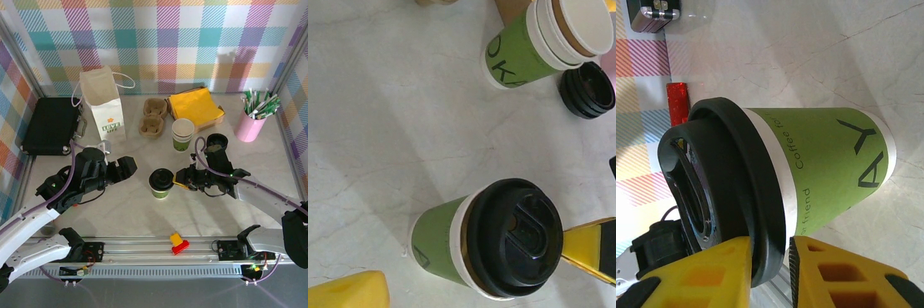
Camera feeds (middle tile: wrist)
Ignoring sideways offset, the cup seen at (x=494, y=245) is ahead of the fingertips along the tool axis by 10.5 cm.
